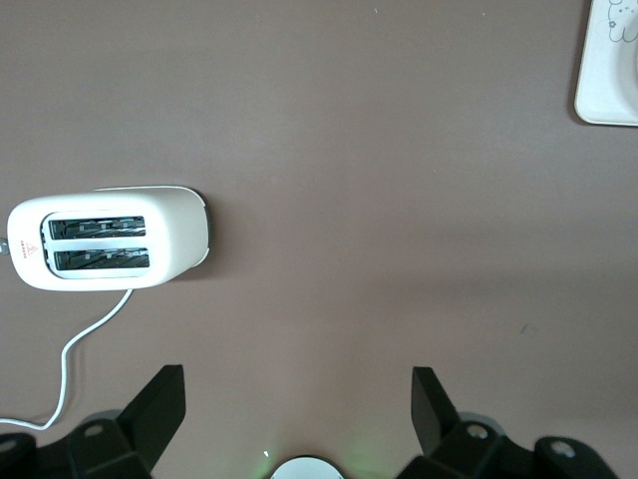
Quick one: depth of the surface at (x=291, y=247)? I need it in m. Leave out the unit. 0.646
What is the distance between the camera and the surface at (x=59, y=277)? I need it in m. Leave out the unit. 0.505
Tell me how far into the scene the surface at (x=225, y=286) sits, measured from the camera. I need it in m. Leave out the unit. 0.660
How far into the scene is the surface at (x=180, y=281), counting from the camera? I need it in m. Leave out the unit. 0.661
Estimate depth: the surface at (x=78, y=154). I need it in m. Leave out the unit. 0.631
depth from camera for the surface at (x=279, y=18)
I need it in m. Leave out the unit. 0.588
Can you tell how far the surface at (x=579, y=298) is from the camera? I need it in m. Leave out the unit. 0.647
